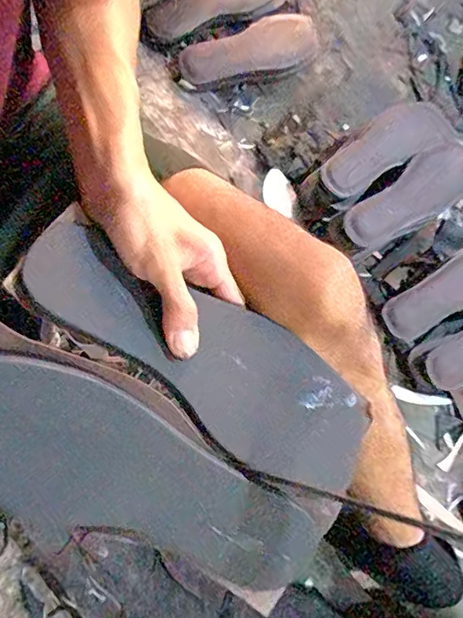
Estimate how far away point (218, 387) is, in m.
0.293
